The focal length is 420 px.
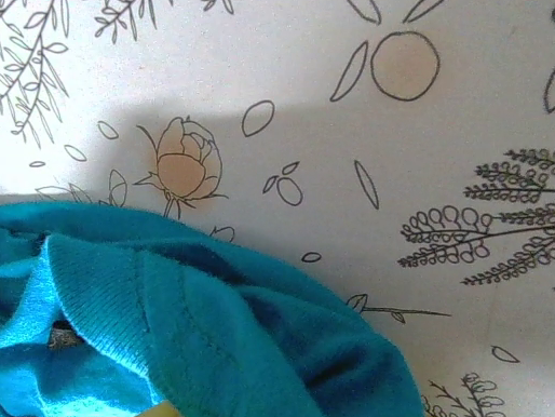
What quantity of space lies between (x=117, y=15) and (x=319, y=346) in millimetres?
70

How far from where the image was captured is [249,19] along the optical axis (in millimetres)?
66

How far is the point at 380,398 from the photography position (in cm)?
7.2

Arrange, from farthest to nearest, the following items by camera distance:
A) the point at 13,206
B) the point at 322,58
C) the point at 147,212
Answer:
the point at 13,206
the point at 147,212
the point at 322,58

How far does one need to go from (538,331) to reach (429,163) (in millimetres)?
31

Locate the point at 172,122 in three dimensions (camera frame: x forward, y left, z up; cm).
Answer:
(8.3, 2.1, 1.7)

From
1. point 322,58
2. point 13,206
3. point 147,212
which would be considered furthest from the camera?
point 13,206

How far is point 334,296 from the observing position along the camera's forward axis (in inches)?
3.14

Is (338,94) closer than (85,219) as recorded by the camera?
Yes

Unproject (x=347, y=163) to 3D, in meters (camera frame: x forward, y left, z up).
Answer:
(0.068, -0.011, 0.007)

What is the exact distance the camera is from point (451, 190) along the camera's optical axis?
62 millimetres

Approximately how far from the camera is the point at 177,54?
7.5 cm

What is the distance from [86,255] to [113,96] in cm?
3.3

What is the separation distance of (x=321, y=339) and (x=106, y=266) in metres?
0.04

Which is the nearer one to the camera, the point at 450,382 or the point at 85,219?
the point at 450,382

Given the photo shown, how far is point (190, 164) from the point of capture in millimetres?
85

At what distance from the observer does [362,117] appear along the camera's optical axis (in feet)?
0.21

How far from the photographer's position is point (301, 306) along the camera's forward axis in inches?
2.95

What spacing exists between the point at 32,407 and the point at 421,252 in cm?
13.6

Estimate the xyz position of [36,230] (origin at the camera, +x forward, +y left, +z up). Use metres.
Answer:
(0.114, 0.067, -0.006)

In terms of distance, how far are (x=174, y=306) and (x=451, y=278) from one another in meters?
0.05

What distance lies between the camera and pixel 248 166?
7.8 centimetres
